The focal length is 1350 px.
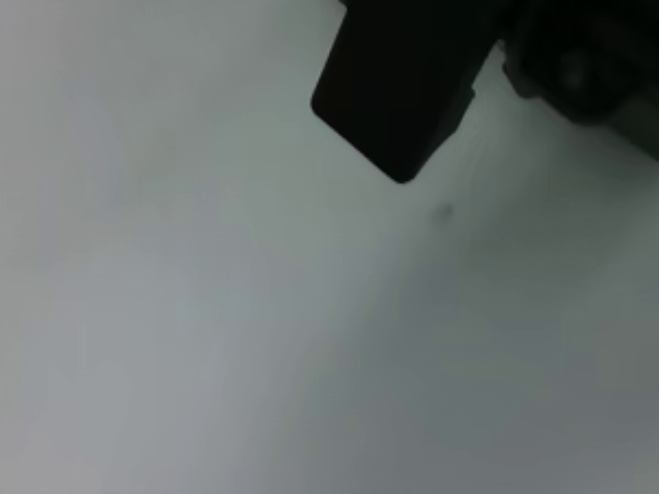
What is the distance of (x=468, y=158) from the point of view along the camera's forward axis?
32.3 centimetres

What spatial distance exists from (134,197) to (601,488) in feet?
0.425

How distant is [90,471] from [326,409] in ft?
0.199

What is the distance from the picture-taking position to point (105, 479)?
0.335 m

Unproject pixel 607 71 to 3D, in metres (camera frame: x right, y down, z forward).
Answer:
(0.046, -0.029, 0.224)

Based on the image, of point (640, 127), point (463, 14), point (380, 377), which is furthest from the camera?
point (380, 377)

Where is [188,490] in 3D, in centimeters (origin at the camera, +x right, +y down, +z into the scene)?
(-3.4, 5.8, 33.1)

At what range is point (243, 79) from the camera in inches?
13.14

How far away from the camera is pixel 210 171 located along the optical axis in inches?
13.14

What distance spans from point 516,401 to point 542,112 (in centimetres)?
6.7

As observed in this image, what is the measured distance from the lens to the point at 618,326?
31.4cm

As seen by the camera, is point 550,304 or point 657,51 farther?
point 550,304

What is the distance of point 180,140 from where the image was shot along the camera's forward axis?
33.6 centimetres

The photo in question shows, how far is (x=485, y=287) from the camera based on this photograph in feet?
1.052

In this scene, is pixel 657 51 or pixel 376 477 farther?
pixel 376 477

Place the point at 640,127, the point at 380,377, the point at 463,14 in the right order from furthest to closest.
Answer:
1. the point at 380,377
2. the point at 640,127
3. the point at 463,14

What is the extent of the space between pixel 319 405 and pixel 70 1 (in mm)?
121

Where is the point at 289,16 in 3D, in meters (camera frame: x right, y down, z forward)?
(-0.010, -0.057, 0.333)

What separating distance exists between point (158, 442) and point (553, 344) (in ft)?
0.320

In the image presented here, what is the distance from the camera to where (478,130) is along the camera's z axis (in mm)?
324

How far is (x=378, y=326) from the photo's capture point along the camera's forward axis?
0.325m

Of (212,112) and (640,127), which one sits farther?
(212,112)

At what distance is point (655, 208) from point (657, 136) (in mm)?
32
